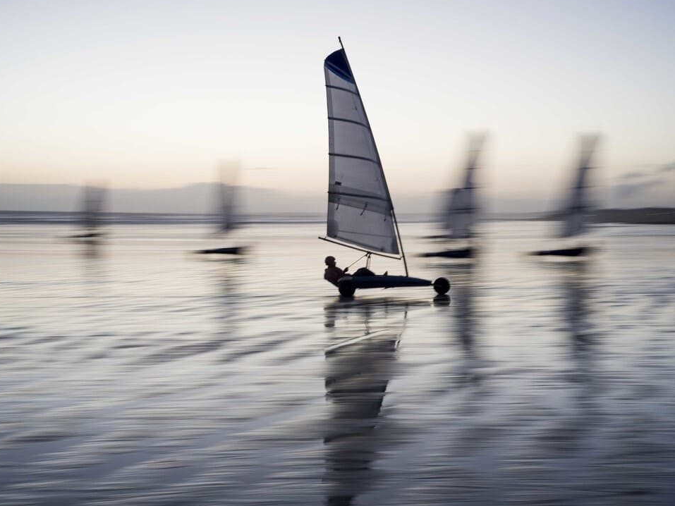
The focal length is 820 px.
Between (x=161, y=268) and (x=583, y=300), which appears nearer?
(x=583, y=300)

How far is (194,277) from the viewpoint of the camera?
3073 cm

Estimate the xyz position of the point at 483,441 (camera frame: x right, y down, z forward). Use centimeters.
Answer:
(149, 193, 835)

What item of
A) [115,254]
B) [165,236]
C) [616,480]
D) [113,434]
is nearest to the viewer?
[616,480]

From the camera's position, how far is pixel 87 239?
6653 cm

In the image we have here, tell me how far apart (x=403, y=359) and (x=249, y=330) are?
14.1 feet

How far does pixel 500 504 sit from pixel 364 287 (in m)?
17.1

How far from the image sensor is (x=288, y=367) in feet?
41.5

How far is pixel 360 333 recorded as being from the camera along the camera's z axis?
16.4m

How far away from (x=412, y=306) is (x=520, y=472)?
1397 cm

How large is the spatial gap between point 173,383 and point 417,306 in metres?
11.0

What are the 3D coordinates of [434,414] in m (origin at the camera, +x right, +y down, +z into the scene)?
(1.14, 1.89, 9.52)

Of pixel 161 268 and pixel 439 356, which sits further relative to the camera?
pixel 161 268

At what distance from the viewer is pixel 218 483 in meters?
6.99

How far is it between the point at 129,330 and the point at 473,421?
368 inches

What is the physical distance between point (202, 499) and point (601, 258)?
3911cm

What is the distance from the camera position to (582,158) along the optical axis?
46.1m

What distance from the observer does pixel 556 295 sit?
23.8m

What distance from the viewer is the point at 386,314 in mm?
19698

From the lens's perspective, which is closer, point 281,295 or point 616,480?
point 616,480

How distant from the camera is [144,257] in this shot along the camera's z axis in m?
42.7

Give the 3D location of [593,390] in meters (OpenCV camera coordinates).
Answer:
(3.39, 1.82, 10.85)

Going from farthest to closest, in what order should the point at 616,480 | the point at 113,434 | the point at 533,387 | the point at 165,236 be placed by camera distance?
the point at 165,236 > the point at 533,387 > the point at 113,434 > the point at 616,480
